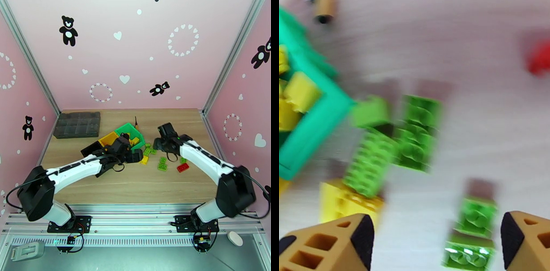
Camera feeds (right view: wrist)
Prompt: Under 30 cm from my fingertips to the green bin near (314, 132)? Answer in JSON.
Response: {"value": true}

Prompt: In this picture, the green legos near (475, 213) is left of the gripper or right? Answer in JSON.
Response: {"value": "right"}

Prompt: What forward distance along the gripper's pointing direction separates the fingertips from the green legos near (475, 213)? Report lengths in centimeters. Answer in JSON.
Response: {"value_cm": 6.6}

